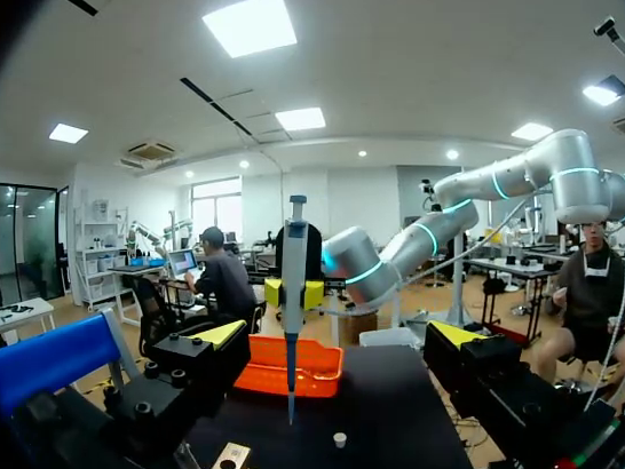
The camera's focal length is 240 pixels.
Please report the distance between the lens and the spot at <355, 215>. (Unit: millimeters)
5281mm, roughly.
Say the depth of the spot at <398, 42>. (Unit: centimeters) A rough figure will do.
145cm or so.
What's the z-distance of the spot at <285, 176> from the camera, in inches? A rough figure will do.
Estimated at 214in.
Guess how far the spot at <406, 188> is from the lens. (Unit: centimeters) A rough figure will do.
The depth is 520cm.
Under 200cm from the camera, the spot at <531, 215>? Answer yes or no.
no
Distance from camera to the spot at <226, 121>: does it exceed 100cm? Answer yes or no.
yes
